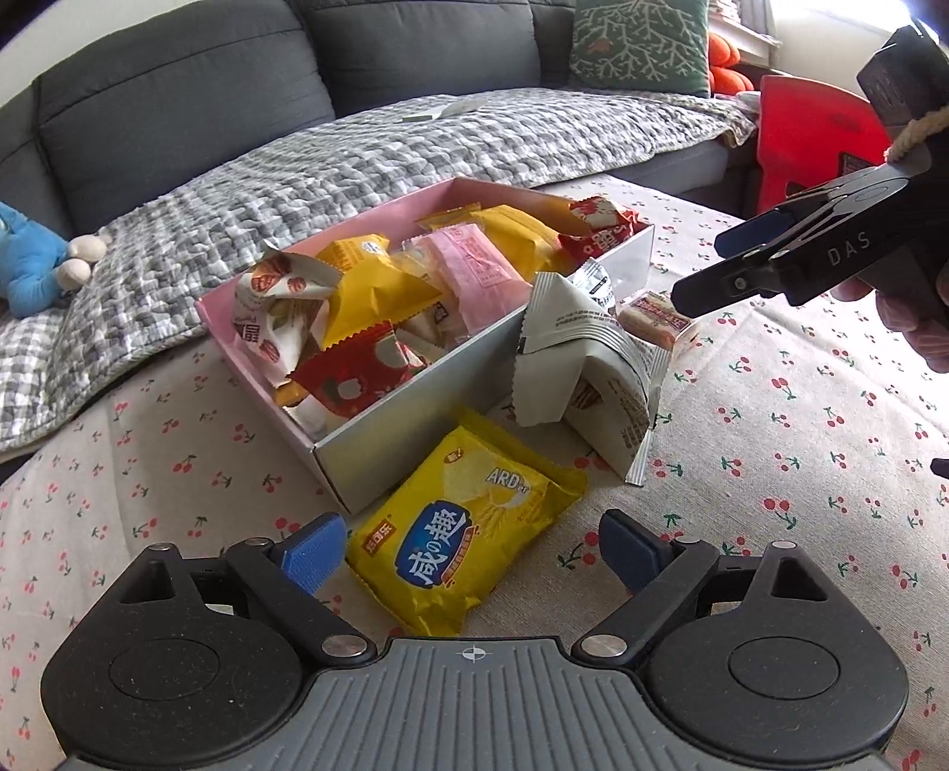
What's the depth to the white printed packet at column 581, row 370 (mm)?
172 millimetres from the camera.
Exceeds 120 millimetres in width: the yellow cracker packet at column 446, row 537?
no
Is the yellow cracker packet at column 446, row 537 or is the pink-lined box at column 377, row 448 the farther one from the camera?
The pink-lined box is further.
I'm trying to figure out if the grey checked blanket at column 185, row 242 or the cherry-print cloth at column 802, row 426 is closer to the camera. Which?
Looks like the cherry-print cloth.
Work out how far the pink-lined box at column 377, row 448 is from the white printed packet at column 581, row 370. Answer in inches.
They're about 3.4 inches apart.
